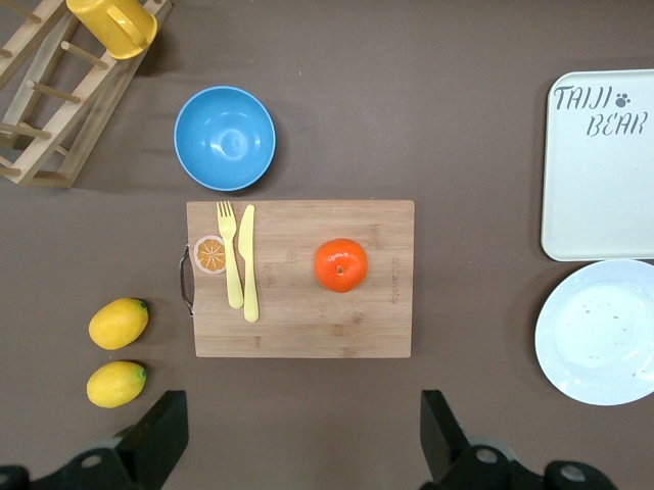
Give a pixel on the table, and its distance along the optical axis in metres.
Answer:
[298,420], 0.630 metres

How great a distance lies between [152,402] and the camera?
63.1cm

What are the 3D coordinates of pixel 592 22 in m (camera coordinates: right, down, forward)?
(0.359, -0.311, 0.539)

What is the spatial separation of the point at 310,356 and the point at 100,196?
1.297 feet

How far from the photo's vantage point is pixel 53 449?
0.65 meters

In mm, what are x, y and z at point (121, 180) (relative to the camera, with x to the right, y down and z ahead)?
(-309, -103, 582)

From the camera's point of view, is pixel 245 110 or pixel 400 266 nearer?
pixel 245 110

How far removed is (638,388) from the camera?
0.60m

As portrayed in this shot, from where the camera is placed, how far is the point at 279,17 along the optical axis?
21.51 inches

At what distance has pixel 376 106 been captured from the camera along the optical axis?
56.1 cm

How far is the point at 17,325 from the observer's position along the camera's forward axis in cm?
61.7

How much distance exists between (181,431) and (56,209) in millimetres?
584

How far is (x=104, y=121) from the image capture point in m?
0.56

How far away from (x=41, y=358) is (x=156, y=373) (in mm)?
186

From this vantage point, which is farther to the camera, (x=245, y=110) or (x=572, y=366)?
(x=572, y=366)

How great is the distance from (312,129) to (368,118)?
0.267 feet

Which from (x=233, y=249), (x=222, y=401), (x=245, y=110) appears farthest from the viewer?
(x=222, y=401)

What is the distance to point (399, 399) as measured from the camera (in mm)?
623
